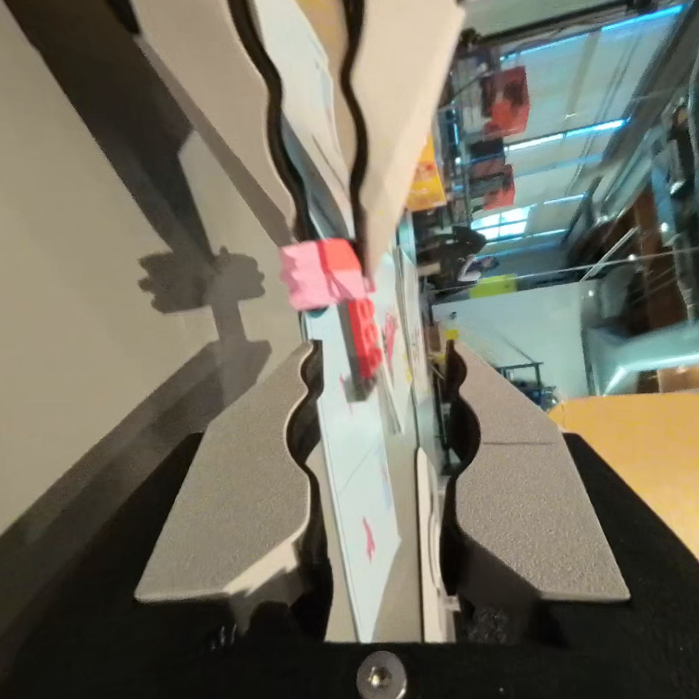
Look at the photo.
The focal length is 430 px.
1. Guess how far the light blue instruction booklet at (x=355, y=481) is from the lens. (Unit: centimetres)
Looks like 26.3cm.
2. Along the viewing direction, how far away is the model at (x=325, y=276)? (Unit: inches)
Approximately 4.4in.
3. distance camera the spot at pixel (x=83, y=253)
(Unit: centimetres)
Depth: 10.6cm.
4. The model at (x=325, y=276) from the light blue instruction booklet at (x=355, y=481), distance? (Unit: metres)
Close to 0.182m.
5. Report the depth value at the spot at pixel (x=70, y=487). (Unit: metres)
Maybe 0.093m.
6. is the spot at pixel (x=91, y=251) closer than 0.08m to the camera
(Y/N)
N
